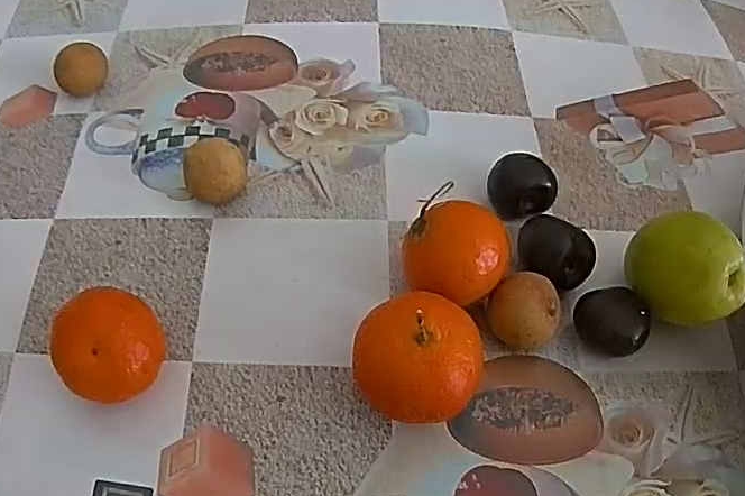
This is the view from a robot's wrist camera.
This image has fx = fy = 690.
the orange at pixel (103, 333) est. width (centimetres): 3.5
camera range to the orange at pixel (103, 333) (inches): 7.9
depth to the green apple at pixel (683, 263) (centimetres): 19.5
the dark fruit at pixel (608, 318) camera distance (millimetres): 210
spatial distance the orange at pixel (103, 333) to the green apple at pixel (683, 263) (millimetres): 183
